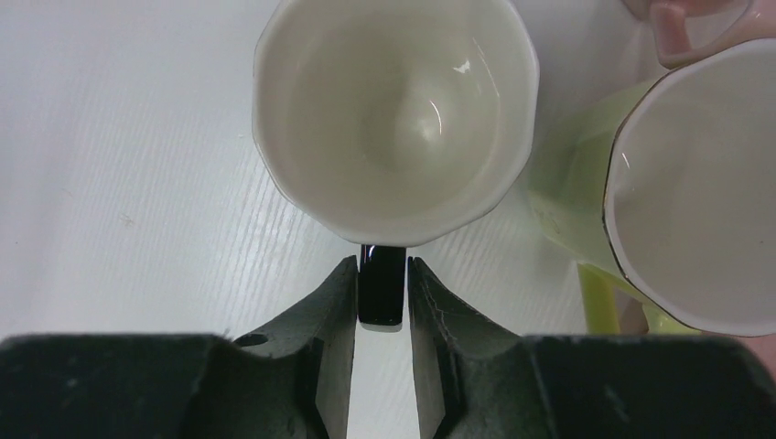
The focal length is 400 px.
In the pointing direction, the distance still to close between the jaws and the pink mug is 8.4 centimeters.
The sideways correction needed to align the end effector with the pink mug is 12.8 centimeters to the right.
